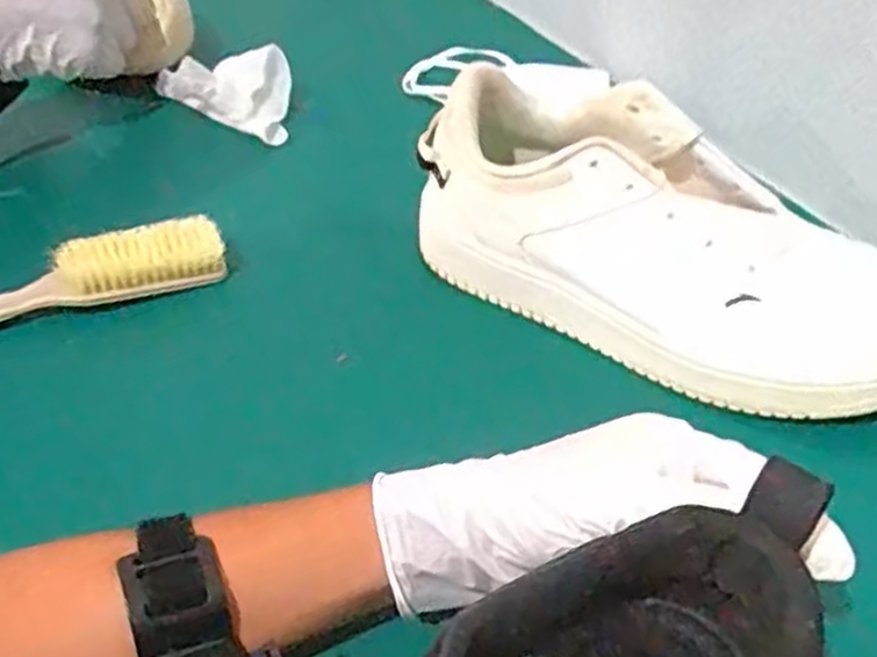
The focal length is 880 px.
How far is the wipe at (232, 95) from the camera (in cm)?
63.8
